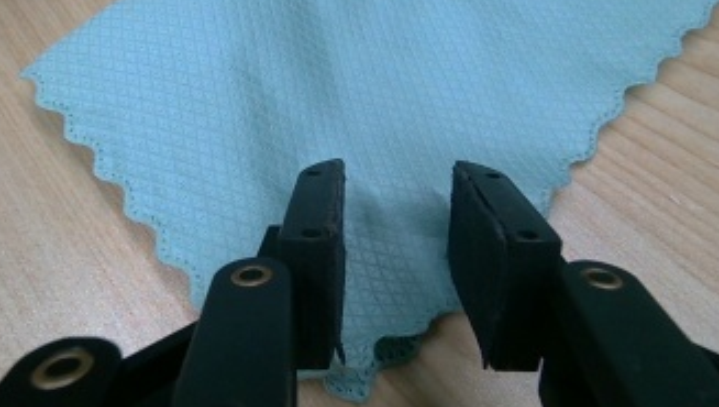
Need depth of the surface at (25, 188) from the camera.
12.3 cm
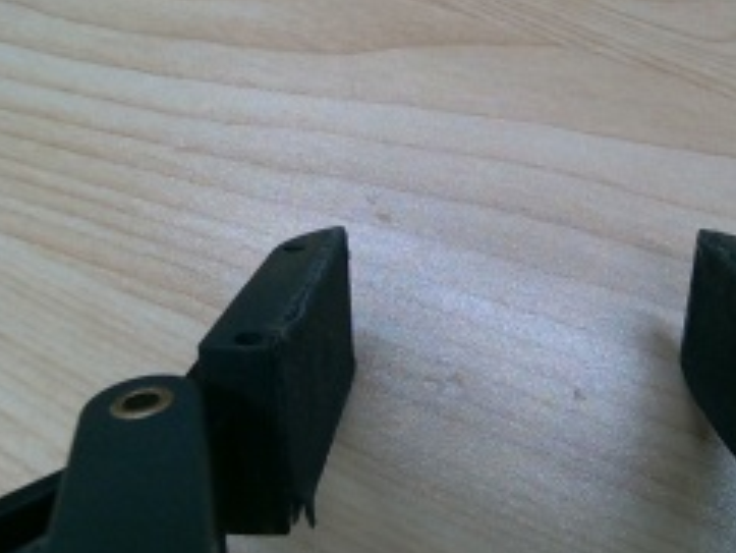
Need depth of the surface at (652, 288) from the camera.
10.8 cm
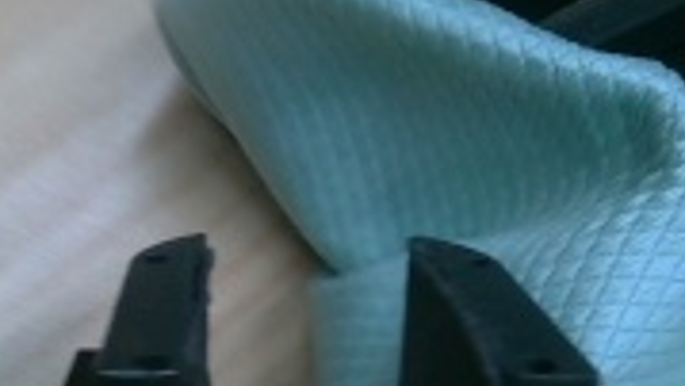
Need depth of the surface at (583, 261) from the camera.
10.4 cm
